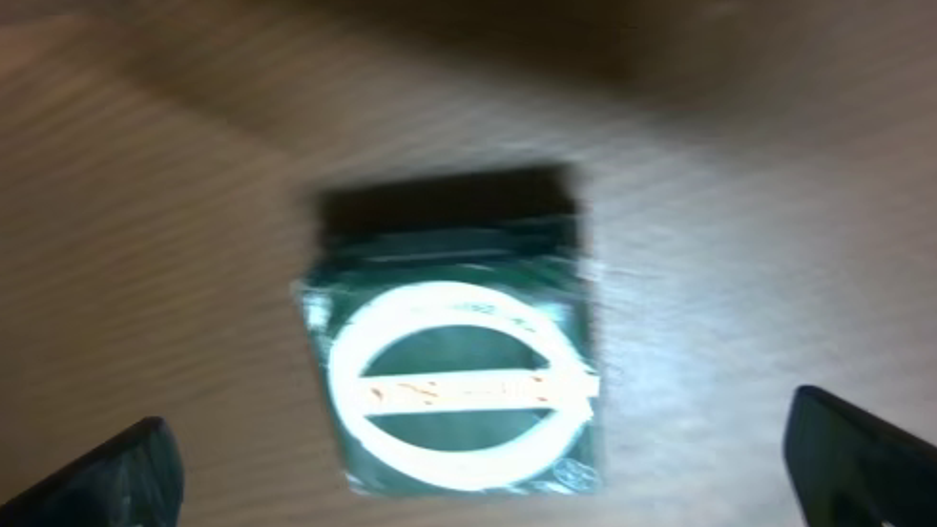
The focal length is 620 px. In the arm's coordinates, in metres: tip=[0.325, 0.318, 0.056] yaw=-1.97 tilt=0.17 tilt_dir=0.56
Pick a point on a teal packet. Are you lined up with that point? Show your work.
Teal packet: at (443, 306)
Where the gripper would land: (492, 334)
Error right in the image: about -0.010 m
Error up in the image: about 0.006 m
Image right, in the arm's axes = (cos(yaw), sin(yaw)) = (cos(-1.97), sin(-1.97)) = (-0.389, -0.921)
Image up, in the arm's axes = (-sin(yaw), cos(yaw)) = (0.921, -0.389)
Move = error right * image right + error up * image up = -0.010 * (-0.389, -0.921) + 0.006 * (0.921, -0.389) = (0.009, 0.007) m
New position = tip + move = (0.325, 0.318) + (0.009, 0.007) = (0.334, 0.325) m
Length of the move = sqrt(0.009^2 + 0.007^2) = 0.011 m
Lined up (within 0.02 m)? 0.011 < 0.02, so yes
